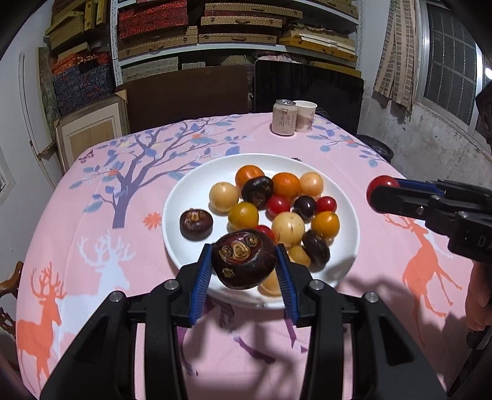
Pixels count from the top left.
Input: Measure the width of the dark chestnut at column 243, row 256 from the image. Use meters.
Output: I'd say 0.039 meters.
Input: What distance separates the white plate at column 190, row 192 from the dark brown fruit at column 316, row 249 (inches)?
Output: The distance is about 7.4 inches.
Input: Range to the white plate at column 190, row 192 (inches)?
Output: The white plate at column 190, row 192 sits about 10.6 inches away.
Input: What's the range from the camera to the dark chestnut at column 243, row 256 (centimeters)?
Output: About 10.4 centimeters from the camera.
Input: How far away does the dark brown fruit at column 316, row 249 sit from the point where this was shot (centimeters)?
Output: It's 18.0 centimeters away.
